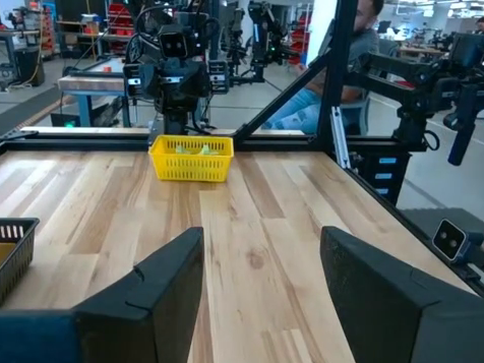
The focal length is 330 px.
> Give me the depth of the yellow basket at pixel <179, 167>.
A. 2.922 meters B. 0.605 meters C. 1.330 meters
B. 0.605 meters
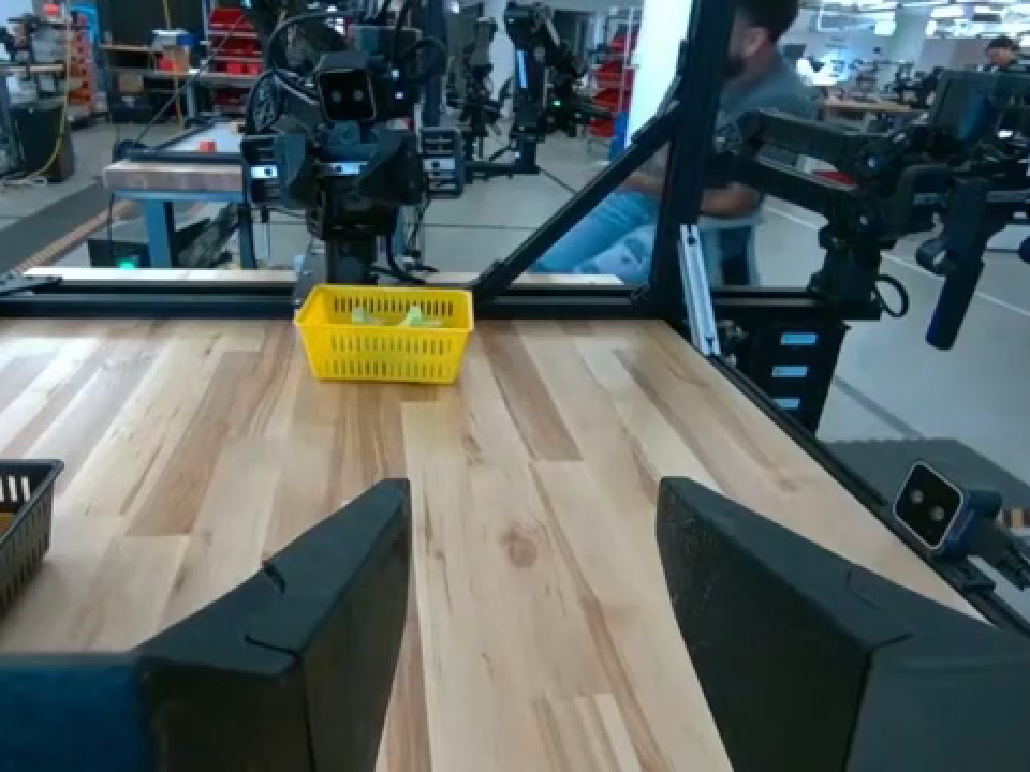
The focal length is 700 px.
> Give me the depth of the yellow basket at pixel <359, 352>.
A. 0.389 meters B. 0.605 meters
B. 0.605 meters
